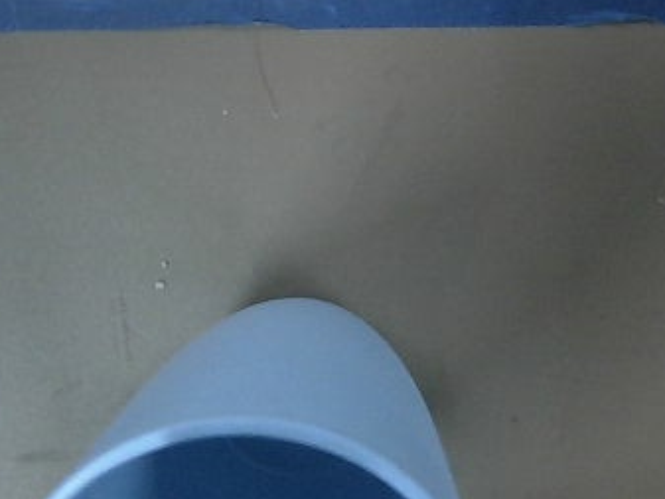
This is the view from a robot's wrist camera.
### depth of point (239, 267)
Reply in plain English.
In camera coordinates, point (239, 267) has a depth of 243 mm.

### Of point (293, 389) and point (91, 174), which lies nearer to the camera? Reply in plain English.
From the camera's viewpoint, the closer of point (293, 389) and point (91, 174) is point (293, 389).

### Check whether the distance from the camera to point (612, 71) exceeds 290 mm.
No

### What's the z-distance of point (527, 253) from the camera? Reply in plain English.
From the viewpoint of this photo, point (527, 253) is 237 mm away.

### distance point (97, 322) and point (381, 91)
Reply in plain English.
The straight-line distance between point (97, 322) and point (381, 91) is 97 mm.

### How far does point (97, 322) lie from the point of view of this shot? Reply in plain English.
Point (97, 322) sits 248 mm from the camera.

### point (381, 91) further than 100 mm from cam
Yes

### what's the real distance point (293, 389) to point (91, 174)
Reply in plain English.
The actual distance between point (293, 389) and point (91, 174) is close to 109 mm.

